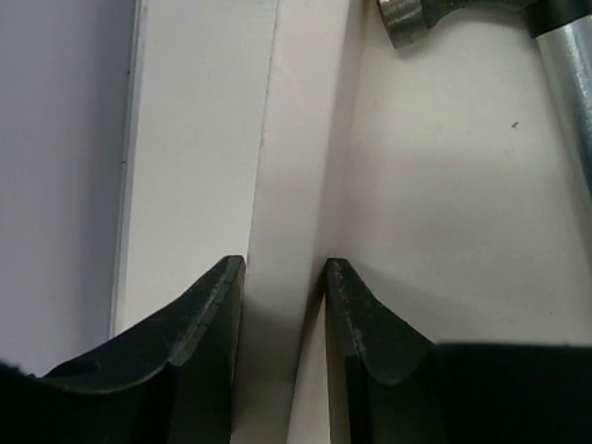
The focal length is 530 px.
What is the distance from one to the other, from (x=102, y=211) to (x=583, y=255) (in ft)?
1.29

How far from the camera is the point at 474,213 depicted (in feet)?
0.44

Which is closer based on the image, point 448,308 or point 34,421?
point 34,421

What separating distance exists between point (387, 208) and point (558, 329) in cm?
5.4

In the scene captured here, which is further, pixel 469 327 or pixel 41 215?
pixel 41 215

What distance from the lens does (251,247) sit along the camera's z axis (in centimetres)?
11.1

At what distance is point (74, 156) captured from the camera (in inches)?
15.73

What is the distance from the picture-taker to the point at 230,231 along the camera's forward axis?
41.4 cm

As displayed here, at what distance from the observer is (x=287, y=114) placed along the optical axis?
103mm

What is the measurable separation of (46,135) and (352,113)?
30.4 cm

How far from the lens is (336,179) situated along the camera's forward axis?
0.12m

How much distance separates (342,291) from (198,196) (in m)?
0.31

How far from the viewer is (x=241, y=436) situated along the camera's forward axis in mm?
124

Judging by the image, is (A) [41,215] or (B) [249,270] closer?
(B) [249,270]

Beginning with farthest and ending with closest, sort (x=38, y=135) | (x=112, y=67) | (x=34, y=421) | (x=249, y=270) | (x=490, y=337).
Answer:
(x=112, y=67) > (x=38, y=135) > (x=490, y=337) > (x=249, y=270) > (x=34, y=421)

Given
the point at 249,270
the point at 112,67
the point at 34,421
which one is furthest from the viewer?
the point at 112,67

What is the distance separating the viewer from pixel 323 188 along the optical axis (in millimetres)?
109

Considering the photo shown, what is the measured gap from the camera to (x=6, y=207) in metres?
0.35

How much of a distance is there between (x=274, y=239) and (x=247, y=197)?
29.9 cm

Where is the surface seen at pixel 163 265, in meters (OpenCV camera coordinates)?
(-0.107, 0.035, 0.432)

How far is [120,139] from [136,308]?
0.14m

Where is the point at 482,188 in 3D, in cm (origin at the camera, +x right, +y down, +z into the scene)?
(4.7, -0.9, 13.3)

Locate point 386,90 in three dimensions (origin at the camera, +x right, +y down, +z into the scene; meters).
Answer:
(0.022, -0.033, 0.131)
